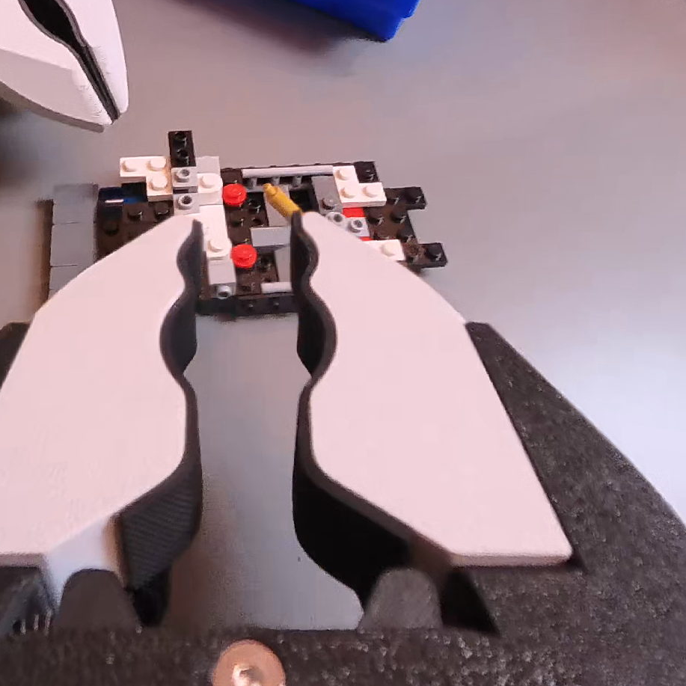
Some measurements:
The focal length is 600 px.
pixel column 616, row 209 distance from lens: 9.7 inches
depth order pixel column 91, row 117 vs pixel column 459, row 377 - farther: Pixel column 91, row 117
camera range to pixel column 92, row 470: 2.8 inches
